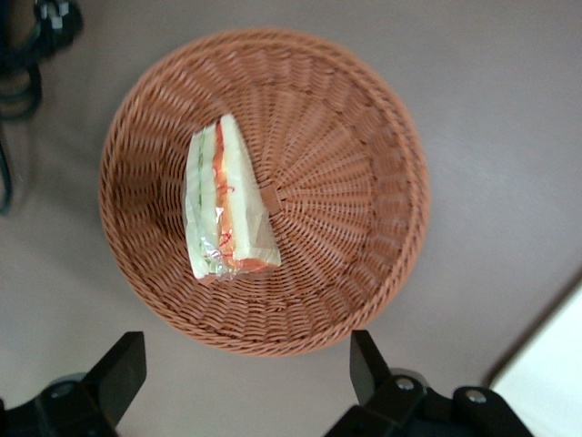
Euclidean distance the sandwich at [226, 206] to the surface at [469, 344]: 0.311 metres.
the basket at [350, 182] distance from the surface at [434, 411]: 0.263 metres.
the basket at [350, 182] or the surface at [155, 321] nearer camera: The basket at [350, 182].
